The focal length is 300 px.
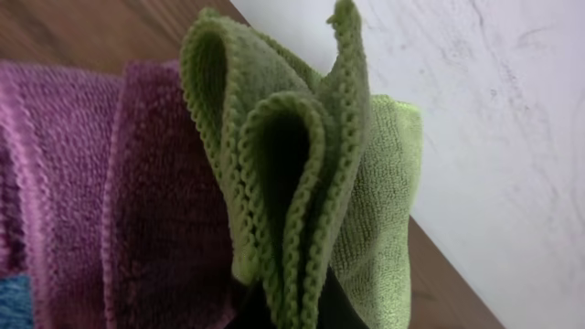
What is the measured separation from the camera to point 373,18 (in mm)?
244

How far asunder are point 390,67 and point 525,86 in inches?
4.24

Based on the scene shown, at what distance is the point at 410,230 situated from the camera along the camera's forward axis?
38.8cm

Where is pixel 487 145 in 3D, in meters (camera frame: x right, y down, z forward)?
(0.192, -0.019, 0.293)

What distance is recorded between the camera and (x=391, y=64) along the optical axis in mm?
267

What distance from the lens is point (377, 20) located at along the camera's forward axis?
0.244 meters

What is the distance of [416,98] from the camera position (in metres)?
0.283

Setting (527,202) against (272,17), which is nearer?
(272,17)

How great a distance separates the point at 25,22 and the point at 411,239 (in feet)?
1.353

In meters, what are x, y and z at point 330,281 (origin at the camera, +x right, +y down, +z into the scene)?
(0.009, 0.029, 0.073)

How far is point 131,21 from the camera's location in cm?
19.1

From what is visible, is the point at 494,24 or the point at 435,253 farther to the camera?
the point at 435,253

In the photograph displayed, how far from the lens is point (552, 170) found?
290mm

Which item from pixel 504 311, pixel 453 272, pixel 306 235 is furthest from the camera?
pixel 504 311

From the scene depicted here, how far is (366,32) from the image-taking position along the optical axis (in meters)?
0.255

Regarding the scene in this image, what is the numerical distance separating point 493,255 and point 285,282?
47.4 centimetres

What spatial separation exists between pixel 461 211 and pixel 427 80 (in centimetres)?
19.9
